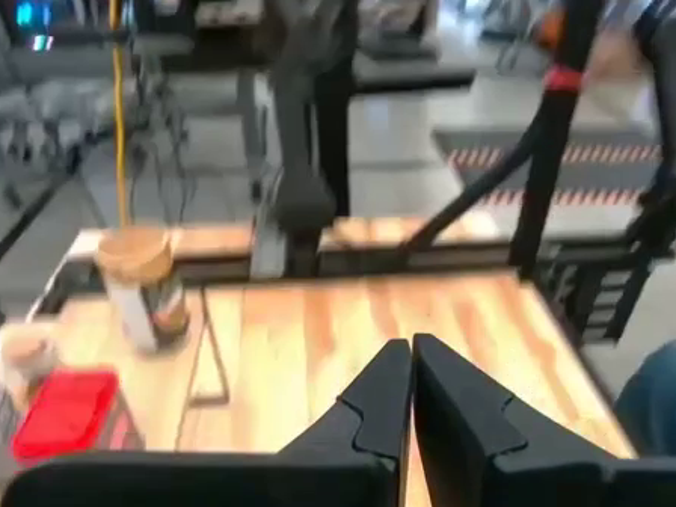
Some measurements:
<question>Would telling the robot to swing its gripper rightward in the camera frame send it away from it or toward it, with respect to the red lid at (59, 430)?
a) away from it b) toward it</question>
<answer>a</answer>
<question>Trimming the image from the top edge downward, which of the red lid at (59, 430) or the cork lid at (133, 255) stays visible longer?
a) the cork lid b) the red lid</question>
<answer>b</answer>
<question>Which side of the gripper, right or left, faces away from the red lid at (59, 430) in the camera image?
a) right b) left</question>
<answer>a</answer>
